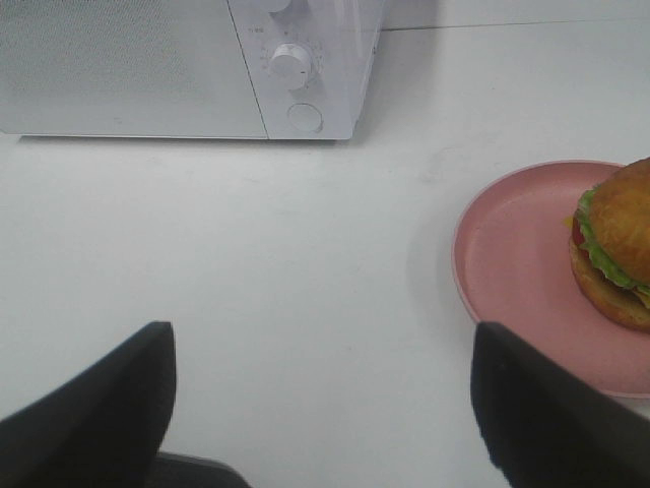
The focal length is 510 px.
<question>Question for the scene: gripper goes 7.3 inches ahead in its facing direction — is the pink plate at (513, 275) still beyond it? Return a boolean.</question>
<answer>True</answer>
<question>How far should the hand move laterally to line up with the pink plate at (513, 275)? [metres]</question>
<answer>I'd say 0.154 metres to the right.</answer>
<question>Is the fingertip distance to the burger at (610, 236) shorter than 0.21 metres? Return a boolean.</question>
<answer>False</answer>
